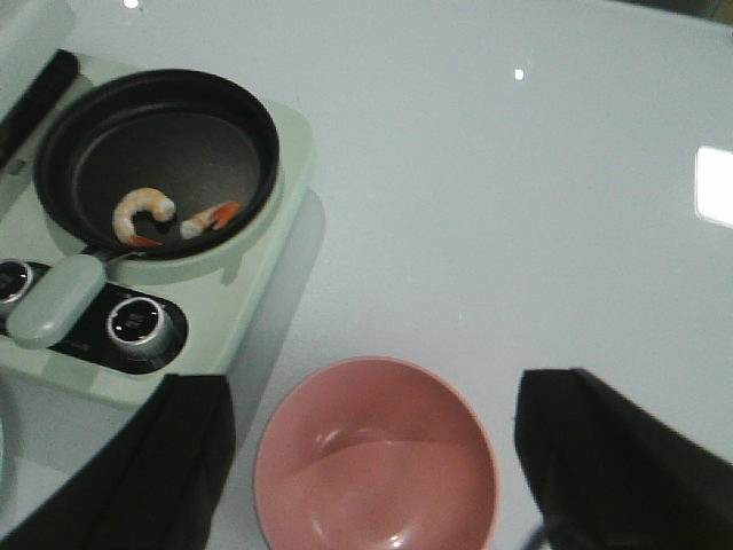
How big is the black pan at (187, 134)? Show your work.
True size ≈ 16.5 cm
Edge pixels: (36, 163), (277, 163)
Apparent size = 277 − 36 = 241 px
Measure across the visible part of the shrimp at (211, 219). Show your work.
True size ≈ 4.3 cm
Edge pixels: (181, 232), (238, 208)
Apparent size = √((238 − 181)² + (232 − 208)²) = 62 px
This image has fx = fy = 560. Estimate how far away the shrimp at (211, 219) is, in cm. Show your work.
Distance = focal length × true size ÷ apparent size = 560 × 4.3 ÷ 62 = 38.8 cm
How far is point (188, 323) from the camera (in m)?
0.351
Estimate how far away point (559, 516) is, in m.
0.085
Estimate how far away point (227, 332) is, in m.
0.349
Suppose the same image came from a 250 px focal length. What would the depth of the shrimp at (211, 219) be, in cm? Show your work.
Distance = focal length × true size ÷ apparent size = 250 × 4.3 ÷ 62 = 17.3 cm
